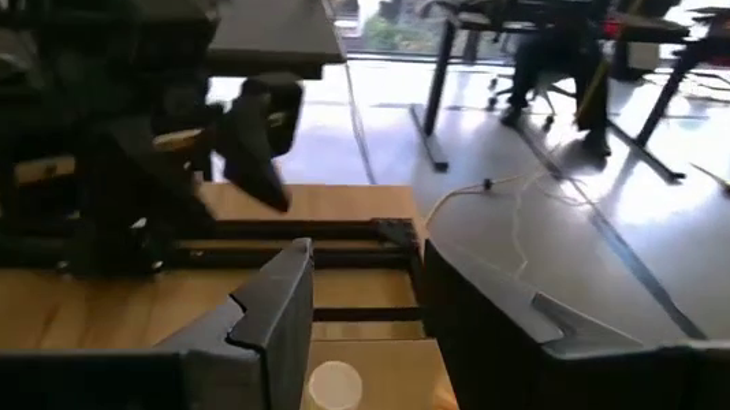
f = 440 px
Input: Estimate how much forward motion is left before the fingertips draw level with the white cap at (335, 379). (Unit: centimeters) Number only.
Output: 7.8
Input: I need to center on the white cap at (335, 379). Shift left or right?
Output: left
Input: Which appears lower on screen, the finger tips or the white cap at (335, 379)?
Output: the white cap at (335, 379)
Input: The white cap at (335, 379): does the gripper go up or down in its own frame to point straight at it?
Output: down
